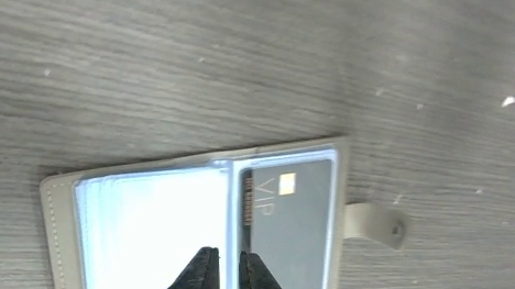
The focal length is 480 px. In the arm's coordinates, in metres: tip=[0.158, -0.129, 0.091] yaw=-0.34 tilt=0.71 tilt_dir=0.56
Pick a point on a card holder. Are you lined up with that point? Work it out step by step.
Card holder: at (146, 228)
Spot straight below the gripper: (148, 195)
Gap right in the picture ~ -0.002 m
Gap up in the picture ~ -0.016 m
Picture right, in the arm's axes = (cos(yaw), sin(yaw)) = (cos(-0.34), sin(-0.34)) = (0.943, -0.333)
Picture up, in the arm's axes = (-sin(yaw), cos(yaw)) = (0.333, 0.943)
Move = gap right * picture right + gap up * picture up = -0.002 * (0.943, -0.333) + (-0.016) * (0.333, 0.943) = (-0.007, -0.014) m
Target = tip + move = (0.158, -0.129) + (-0.007, -0.014) = (0.151, -0.143) m
Distance to move = sqrt((-0.007)**2 + (-0.014)**2) = 0.016 m
Lined up (within 0.02 m)? 0.016 < 0.02, so yes
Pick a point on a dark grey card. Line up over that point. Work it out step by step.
Dark grey card: at (295, 228)
Spot straight below the gripper: (148, 195)
Gap right in the picture ~ 0.079 m
Gap up in the picture ~ -0.031 m
Picture right, in the arm's axes = (cos(yaw), sin(yaw)) = (cos(-0.34), sin(-0.34)) = (0.943, -0.333)
Picture up, in the arm's axes = (-sin(yaw), cos(yaw)) = (0.333, 0.943)
Move = gap right * picture right + gap up * picture up = 0.079 * (0.943, -0.333) + (-0.031) * (0.333, 0.943) = (0.064, -0.056) m
Target = tip + move = (0.158, -0.129) + (0.064, -0.056) = (0.222, -0.185) m
Distance to move = sqrt(0.064**2 + (-0.056)**2) = 0.085 m
Lined up to begin with (within 0.02 m)? 0.085 >= 0.02, so no
